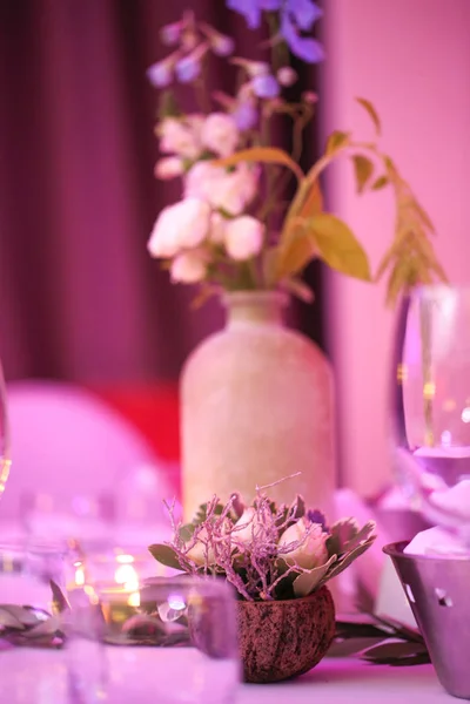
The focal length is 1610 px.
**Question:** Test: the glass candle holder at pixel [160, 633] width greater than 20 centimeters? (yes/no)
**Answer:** no

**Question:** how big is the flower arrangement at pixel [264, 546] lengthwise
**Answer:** about 15 centimeters

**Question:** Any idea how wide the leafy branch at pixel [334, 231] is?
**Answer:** about 18 centimeters

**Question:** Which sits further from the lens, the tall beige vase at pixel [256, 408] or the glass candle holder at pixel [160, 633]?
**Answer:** the tall beige vase

